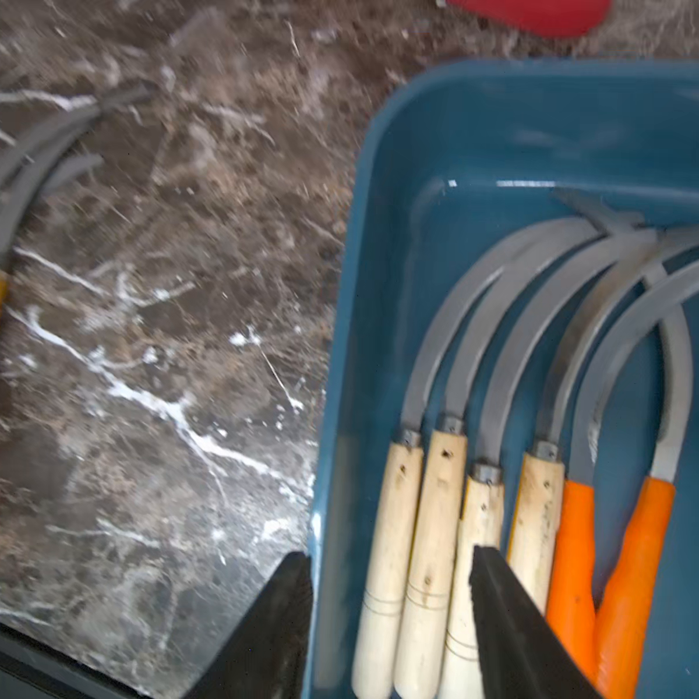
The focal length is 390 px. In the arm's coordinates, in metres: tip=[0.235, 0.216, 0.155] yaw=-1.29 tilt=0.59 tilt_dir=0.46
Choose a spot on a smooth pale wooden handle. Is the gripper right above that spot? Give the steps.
Smooth pale wooden handle: at (437, 515)
Going straight down, the gripper lands at: (421, 472)
Error right in the image ≈ 0.009 m
Error up in the image ≈ -0.020 m
Image right, in the arm's axes = (cos(yaw), sin(yaw)) = (cos(-1.29), sin(-1.29)) = (0.277, -0.961)
Image up, in the arm's axes = (-sin(yaw), cos(yaw)) = (0.961, 0.277)
Move = error right · image right + error up · image up = 0.009 · (0.277, -0.961) + (-0.020) · (0.961, 0.277) = (-0.017, -0.014) m
New position = tip + move = (0.235, 0.216) + (-0.017, -0.014) = (0.218, 0.202) m
Length of the move = √((-0.017)² + (-0.014)²) = 0.022 m
Lined up (within 0.02 m)? 0.022 ≥ 0.02, so no
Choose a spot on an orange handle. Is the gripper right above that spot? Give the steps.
Orange handle: at (628, 595)
Going straight down, the gripper lands at: (421, 472)
Error right in the image ≈ 0.107 m
Error up in the image ≈ -0.056 m
Image right, in the arm's axes = (cos(yaw), sin(yaw)) = (cos(-1.29), sin(-1.29)) = (0.277, -0.961)
Image up, in the arm's axes = (-sin(yaw), cos(yaw)) = (0.961, 0.277)
Move = error right · image right + error up · image up = 0.107 · (0.277, -0.961) + (-0.056) · (0.961, 0.277) = (-0.024, -0.118) m
New position = tip + move = (0.235, 0.216) + (-0.024, -0.118) = (0.211, 0.098) m
Length of the move = √((-0.024)² + (-0.118)²) = 0.120 m
Lined up (within 0.02 m)? 0.120 ≥ 0.02, so no
